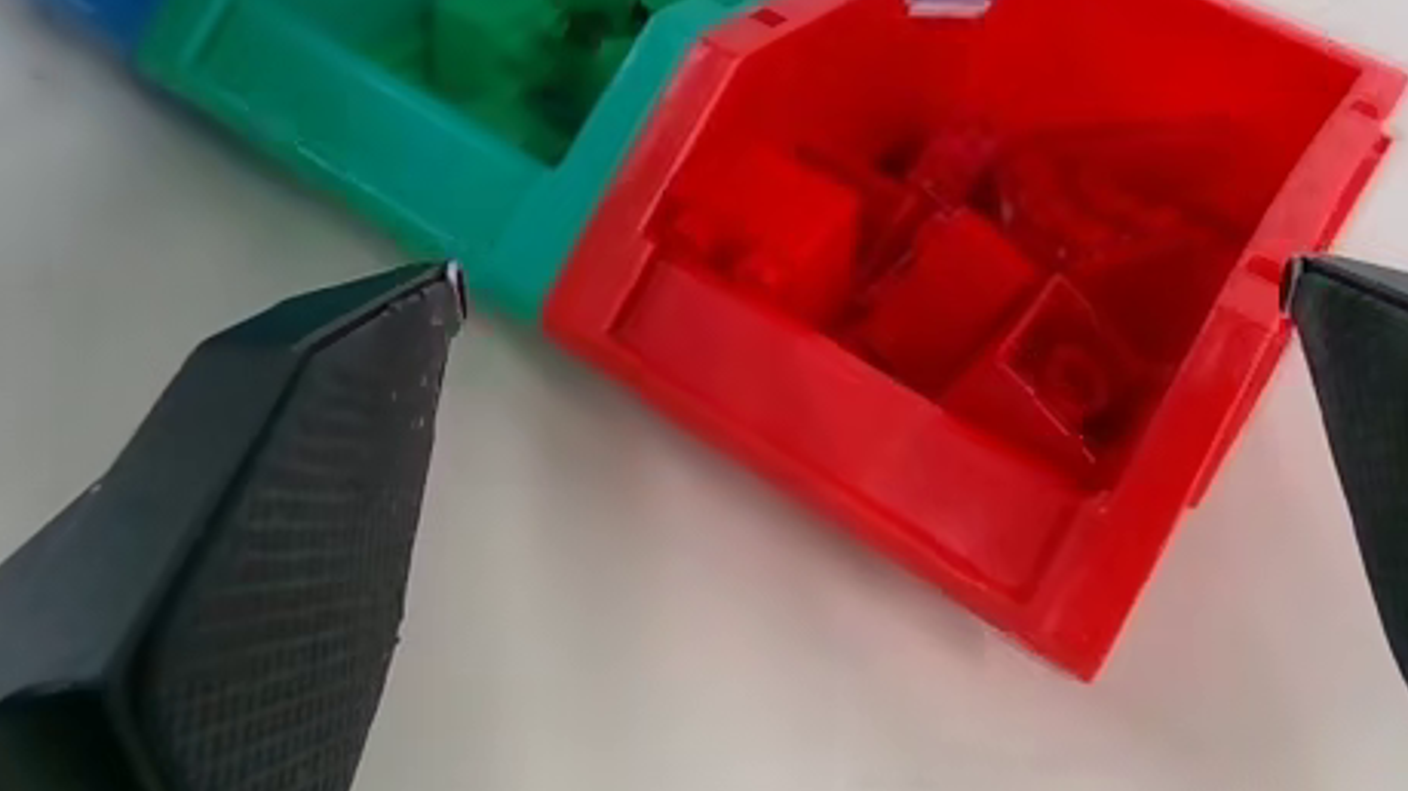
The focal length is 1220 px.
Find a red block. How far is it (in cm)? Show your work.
Pixel: (943, 268)
Opposite edges: (695, 53), (1260, 387)
Apparent size = √((1260 − 695)² + (387 − 53)²) = 656 px
Physical size ≈ 12.1 cm
Distance = focal length × physical size ÷ apparent size = 1220 × 12.1 ÷ 656 = 22.5 cm
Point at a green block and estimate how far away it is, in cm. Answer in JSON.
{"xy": [296, 26], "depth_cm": 26.2}
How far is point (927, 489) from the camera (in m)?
0.22
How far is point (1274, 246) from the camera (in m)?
0.23
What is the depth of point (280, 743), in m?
0.07
